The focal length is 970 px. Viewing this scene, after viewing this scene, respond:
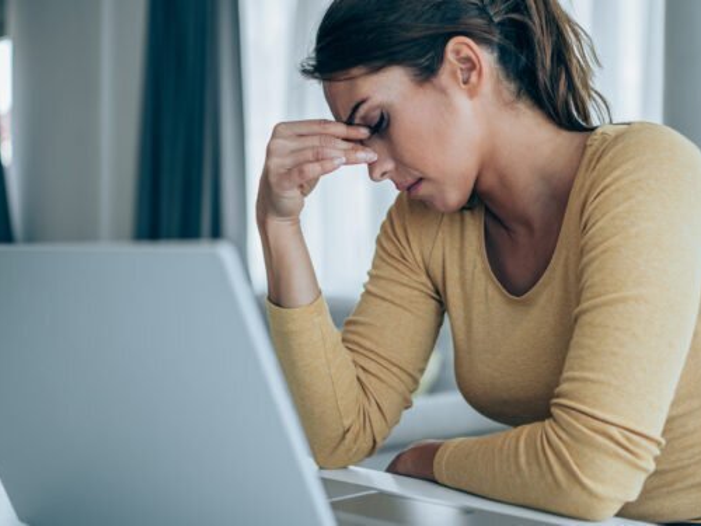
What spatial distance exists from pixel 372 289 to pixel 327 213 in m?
2.81

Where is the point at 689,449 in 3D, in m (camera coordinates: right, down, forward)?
(0.37, 0.21, 1.07)

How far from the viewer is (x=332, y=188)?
409cm

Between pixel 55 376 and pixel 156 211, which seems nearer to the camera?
pixel 55 376

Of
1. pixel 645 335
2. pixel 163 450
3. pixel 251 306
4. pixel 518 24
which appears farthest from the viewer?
pixel 518 24

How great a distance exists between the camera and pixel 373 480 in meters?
1.04

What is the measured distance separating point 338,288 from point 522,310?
2.94 m

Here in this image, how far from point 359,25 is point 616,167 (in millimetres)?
323

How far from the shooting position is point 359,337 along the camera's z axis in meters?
1.30

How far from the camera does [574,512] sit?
871mm

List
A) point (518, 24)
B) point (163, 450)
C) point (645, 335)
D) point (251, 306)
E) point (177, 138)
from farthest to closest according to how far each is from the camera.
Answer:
point (177, 138) > point (518, 24) > point (645, 335) > point (163, 450) > point (251, 306)

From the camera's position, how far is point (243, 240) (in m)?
4.53

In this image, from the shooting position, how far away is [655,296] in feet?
3.01

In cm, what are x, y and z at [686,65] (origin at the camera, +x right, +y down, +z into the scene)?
(68, -40, 197)

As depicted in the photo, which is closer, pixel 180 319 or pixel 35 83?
pixel 180 319

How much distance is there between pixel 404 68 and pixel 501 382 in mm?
396

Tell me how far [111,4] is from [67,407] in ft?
15.9

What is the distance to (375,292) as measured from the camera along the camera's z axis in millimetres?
1324

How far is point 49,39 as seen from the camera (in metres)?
5.34

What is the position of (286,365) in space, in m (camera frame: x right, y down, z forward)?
(-0.08, 0.13, 1.21)

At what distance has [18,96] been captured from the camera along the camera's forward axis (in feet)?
17.9

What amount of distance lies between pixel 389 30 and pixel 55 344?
0.61m

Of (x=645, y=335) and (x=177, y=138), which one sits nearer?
(x=645, y=335)
